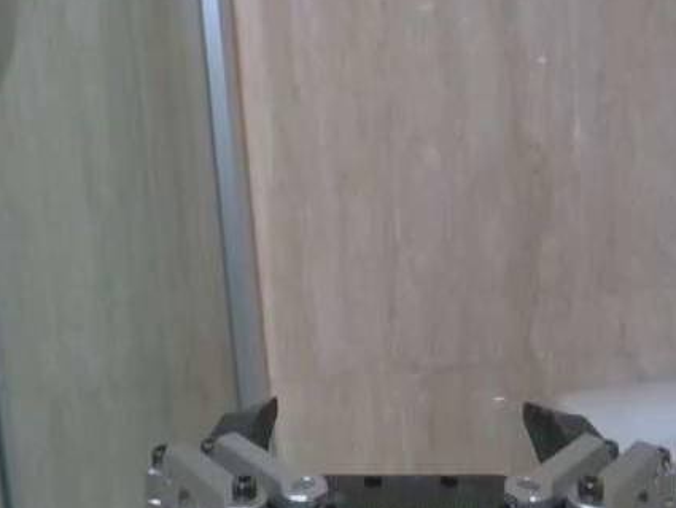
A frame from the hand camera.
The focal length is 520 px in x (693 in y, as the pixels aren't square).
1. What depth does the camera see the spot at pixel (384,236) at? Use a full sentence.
The camera sees the spot at pixel (384,236) at a depth of 0.706 m.
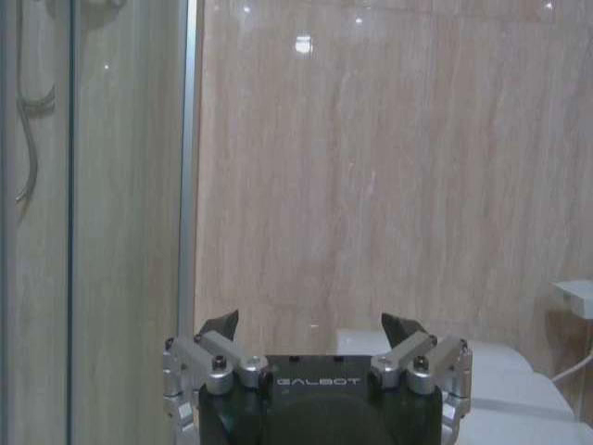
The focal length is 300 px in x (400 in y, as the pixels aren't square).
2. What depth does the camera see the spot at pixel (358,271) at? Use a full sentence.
The camera sees the spot at pixel (358,271) at a depth of 0.806 m.
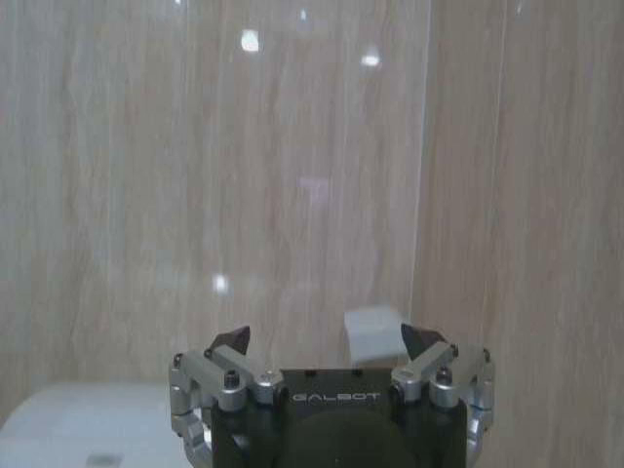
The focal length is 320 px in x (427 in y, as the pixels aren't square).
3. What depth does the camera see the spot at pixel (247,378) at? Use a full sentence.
The camera sees the spot at pixel (247,378) at a depth of 0.140 m.
